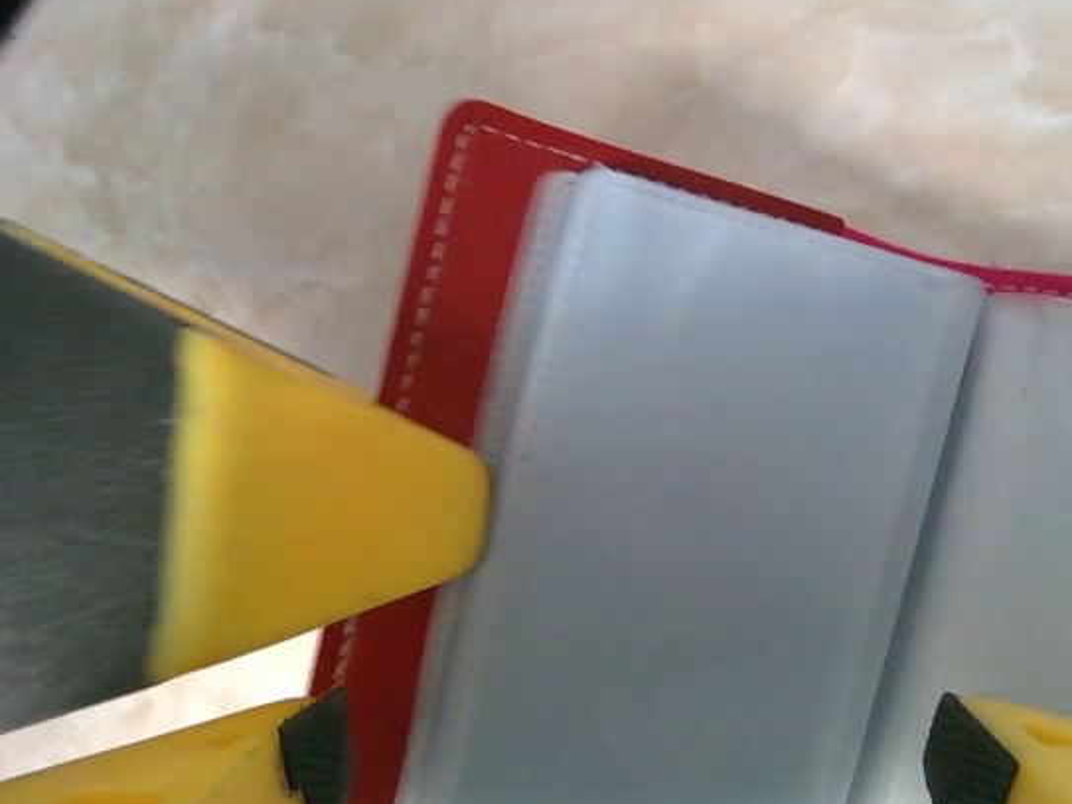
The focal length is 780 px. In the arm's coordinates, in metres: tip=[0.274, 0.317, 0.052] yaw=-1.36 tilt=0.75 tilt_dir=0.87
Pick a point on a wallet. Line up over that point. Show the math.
Wallet: pixel (826, 475)
Going straight down, the gripper lands at: (701, 706)
Error right in the image ≈ 0.017 m
Error up in the image ≈ 0.033 m
Image right, in the arm's axes = (cos(yaw), sin(yaw)) = (cos(-1.36), sin(-1.36)) = (0.209, -0.978)
Image up, in the arm's axes = (-sin(yaw), cos(yaw)) = (0.978, 0.209)
Move = error right · image right + error up · image up = 0.017 · (0.209, -0.978) + 0.033 · (0.978, 0.209) = (0.036, -0.010) m
New position = tip + move = (0.274, 0.317) + (0.036, -0.010) = (0.310, 0.307) m
Distance to move = √(0.036² + (-0.010)²) = 0.037 m
Lined up already (within 0.02 m)? 0.037 ≥ 0.02, so no
